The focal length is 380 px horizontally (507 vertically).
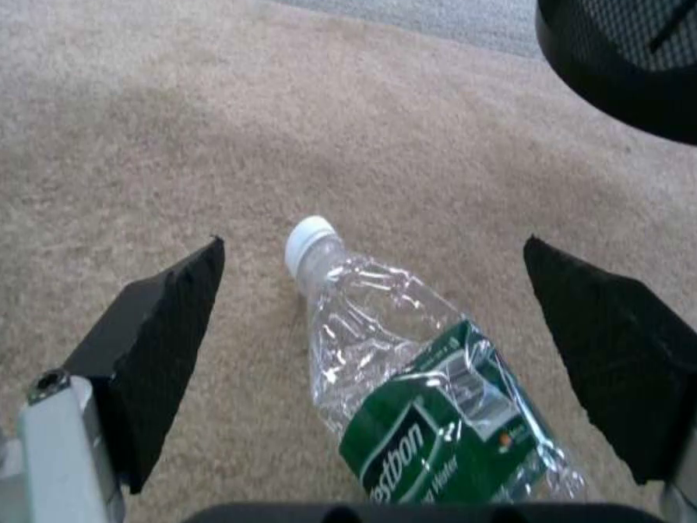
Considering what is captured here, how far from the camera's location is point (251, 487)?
0.561ft

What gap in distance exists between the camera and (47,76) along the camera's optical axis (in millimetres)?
369

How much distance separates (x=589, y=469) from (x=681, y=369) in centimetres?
15.3

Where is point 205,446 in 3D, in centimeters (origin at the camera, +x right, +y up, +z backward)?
(-6.8, -6.5, -17.9)

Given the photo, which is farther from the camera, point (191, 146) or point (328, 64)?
point (328, 64)

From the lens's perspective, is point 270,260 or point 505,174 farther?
point 505,174

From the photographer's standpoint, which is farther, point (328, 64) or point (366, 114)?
point (328, 64)

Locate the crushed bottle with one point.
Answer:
[407,388]

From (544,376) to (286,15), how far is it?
0.510 metres

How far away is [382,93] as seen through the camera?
0.436 meters

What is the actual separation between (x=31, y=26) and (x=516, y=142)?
21.94 inches

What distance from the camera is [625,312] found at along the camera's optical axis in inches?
3.28

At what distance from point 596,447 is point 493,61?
0.455 meters

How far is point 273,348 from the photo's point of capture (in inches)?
8.50

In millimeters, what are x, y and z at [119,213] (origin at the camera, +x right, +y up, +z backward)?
(-162, 26, -266)

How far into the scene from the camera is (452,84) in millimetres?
476

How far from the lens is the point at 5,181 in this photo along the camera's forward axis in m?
0.273

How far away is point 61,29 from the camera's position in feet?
1.451
